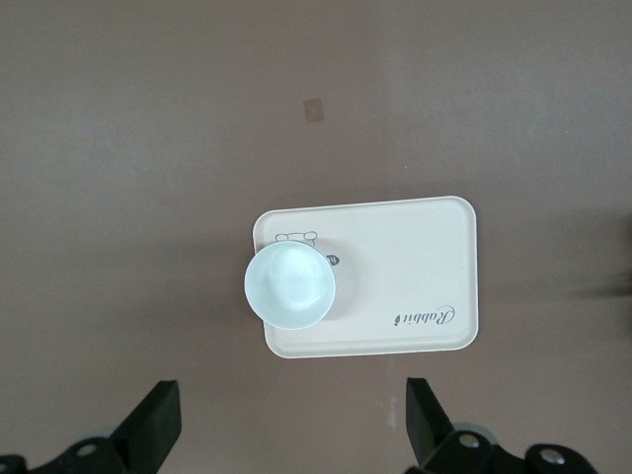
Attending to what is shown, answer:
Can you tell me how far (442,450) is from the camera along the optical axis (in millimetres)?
101

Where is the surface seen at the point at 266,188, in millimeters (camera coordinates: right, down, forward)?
(-74, -75, 539)

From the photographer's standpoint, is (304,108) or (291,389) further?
(291,389)

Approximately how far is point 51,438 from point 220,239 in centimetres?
46.0

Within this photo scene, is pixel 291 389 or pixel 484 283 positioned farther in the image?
pixel 291 389

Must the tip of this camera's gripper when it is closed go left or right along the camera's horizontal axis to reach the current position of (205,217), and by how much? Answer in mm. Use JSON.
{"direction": "left", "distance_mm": 153}

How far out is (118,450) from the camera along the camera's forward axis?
10.9cm

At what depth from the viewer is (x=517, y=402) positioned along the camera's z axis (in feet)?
1.846

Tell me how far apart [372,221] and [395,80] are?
0.189 metres

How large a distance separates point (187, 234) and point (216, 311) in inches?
4.85

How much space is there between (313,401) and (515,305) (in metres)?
0.331

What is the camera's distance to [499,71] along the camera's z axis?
0.489 meters

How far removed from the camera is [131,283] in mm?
579

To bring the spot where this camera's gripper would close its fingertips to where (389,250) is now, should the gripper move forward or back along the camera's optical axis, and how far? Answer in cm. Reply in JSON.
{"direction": "forward", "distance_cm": 37.4}

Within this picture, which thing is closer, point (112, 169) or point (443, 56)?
point (443, 56)

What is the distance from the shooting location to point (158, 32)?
20.24 inches

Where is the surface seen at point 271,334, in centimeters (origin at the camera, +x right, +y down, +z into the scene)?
(-7.2, 13.9, 57.4)

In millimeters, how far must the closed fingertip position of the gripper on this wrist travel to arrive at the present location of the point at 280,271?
378

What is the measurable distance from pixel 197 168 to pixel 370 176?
0.245 metres

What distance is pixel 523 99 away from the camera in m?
0.492

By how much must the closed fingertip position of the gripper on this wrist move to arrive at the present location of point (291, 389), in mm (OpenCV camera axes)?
(-32, 166, 424)

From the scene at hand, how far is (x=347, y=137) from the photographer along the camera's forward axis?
51.8 cm

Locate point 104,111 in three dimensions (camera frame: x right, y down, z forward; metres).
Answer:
(-0.305, -0.185, 0.538)

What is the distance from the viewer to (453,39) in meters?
0.487

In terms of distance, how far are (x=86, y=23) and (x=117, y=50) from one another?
0.178 ft
